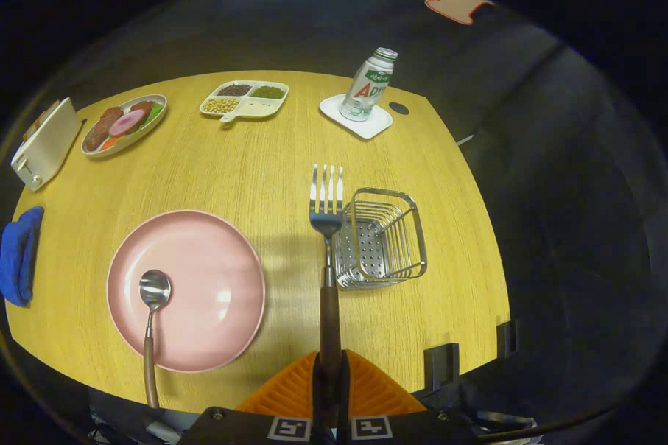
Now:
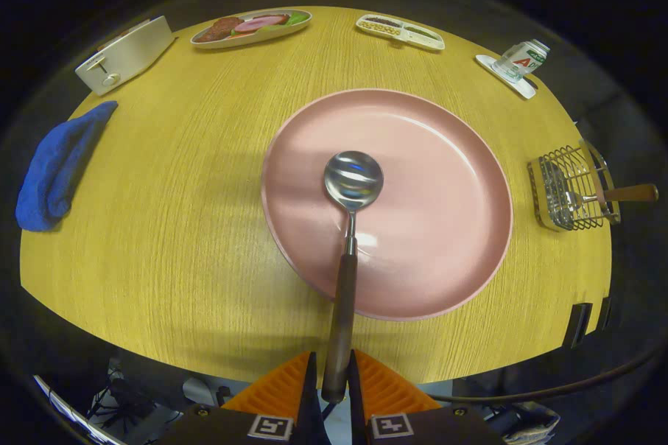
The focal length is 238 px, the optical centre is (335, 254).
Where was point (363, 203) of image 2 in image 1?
[156, 306]
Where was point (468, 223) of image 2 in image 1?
[236, 306]
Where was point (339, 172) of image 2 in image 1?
[142, 287]
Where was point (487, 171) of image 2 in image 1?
[250, 259]
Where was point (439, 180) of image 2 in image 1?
[212, 276]
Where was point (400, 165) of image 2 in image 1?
[183, 271]
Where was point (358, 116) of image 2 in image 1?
[158, 237]
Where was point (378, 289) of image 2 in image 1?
[177, 354]
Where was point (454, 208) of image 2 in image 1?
[223, 296]
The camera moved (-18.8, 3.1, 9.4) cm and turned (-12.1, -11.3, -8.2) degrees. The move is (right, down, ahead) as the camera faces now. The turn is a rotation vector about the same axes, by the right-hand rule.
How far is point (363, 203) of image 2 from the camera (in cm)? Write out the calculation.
In image 1: (156, 306)
Lens distortion: too large to triangulate
Depth: about 16.8 cm
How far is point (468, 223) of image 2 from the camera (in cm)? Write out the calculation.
In image 1: (236, 306)
Lens distortion: too large to triangulate
Depth: about 18.9 cm
